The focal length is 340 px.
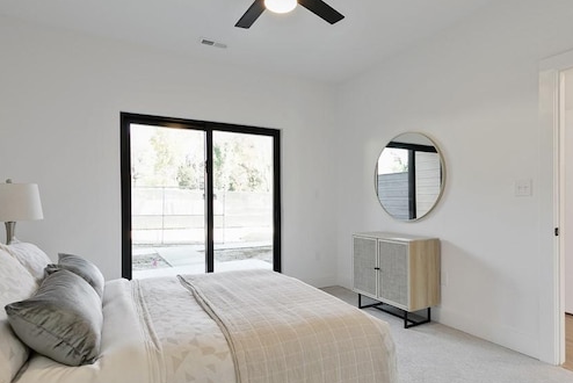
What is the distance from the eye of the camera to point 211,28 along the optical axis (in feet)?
10.6

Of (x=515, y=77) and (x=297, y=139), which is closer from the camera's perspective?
(x=515, y=77)

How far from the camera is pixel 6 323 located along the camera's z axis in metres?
1.19

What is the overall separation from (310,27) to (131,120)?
2045 mm

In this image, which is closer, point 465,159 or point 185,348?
point 185,348

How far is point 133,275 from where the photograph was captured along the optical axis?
3.68m

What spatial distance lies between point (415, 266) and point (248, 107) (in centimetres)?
261

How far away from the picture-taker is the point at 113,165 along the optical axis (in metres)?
3.51

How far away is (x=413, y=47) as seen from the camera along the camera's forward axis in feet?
11.7

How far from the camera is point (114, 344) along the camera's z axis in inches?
50.8

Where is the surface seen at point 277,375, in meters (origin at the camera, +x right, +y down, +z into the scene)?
(-0.03, 0.70, 1.30)

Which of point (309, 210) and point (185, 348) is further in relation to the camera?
point (309, 210)

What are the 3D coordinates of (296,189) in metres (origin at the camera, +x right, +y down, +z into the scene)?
(0.13, -0.02, 4.52)

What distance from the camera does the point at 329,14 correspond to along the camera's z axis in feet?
7.94

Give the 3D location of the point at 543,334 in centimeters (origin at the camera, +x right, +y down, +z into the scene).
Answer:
(186, 104, 241)

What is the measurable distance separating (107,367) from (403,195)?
124 inches

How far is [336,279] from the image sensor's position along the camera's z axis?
4728 millimetres

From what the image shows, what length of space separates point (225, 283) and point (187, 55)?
2.73 metres

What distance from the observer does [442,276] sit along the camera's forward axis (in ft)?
10.6

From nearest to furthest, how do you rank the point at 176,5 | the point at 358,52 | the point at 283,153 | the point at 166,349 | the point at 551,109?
the point at 166,349 → the point at 551,109 → the point at 176,5 → the point at 358,52 → the point at 283,153

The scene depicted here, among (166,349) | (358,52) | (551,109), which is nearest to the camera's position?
(166,349)

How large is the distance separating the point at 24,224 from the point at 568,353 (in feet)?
15.1

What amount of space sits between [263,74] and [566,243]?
382 centimetres
